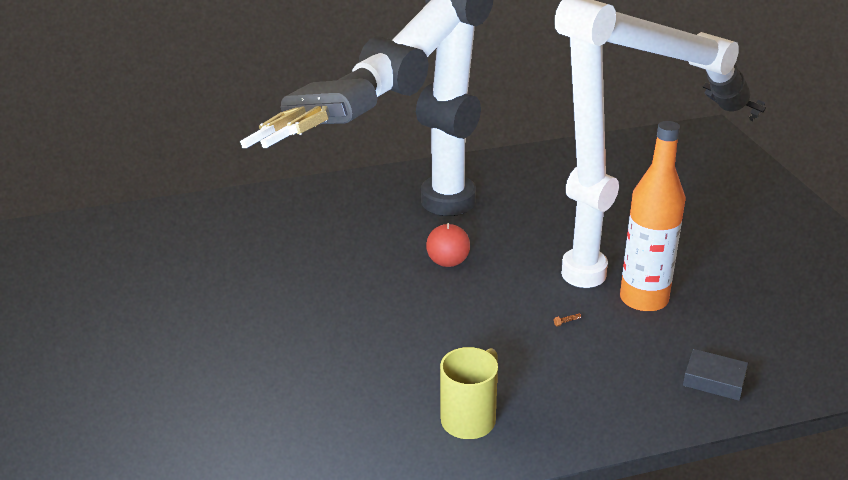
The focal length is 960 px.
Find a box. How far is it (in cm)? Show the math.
Position in the image: (715, 374)
Endpoints: (687, 366), (743, 381)
Span in the image = √((743 − 687)² + (381 − 366)²) = 58 px
Actual span ≈ 7.6 cm
Depth = focal length × actual span ÷ span in the image = 960 × 7.6 ÷ 58 = 125.8 cm
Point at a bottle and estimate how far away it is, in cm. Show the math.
Position in the image: (654, 227)
Endpoints: (630, 212), (681, 219)
Span in the image = √((681 − 630)² + (219 − 212)²) = 51 px
Actual span ≈ 7.4 cm
Depth = focal length × actual span ÷ span in the image = 960 × 7.4 ÷ 51 = 139.3 cm
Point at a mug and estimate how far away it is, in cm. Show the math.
Position in the image: (469, 401)
Endpoints: (469, 347), (469, 438)
Span in the image = 438 − 347 = 91 px
Actual span ≈ 11.9 cm
Depth = focal length × actual span ÷ span in the image = 960 × 11.9 ÷ 91 = 125.5 cm
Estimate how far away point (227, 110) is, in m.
3.534
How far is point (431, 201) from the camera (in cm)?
170.6
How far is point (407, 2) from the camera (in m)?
4.431
